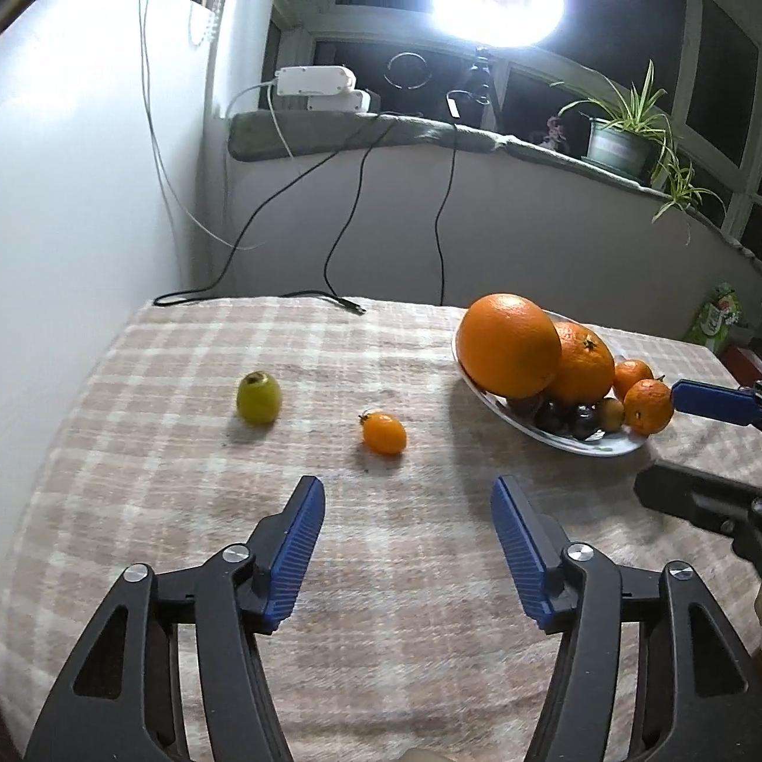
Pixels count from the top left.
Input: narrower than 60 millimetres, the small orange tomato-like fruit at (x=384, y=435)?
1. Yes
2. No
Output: 1.
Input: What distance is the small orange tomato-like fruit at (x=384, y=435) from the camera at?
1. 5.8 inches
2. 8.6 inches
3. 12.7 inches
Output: 2.
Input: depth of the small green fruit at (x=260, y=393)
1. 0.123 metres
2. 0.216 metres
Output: 2.
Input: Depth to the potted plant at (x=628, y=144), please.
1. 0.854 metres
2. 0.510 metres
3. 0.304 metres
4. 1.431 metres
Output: 2.
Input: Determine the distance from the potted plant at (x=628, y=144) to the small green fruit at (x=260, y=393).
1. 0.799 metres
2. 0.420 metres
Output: 1.
